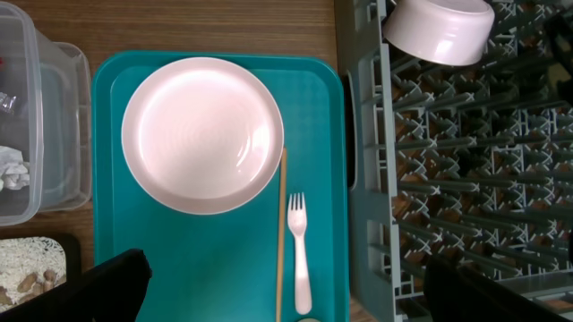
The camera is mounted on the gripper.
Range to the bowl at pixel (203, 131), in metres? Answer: Approx. 0.360 m.
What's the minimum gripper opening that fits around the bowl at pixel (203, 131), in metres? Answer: Approx. 0.186 m.
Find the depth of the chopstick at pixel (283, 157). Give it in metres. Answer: Approx. 0.376 m.
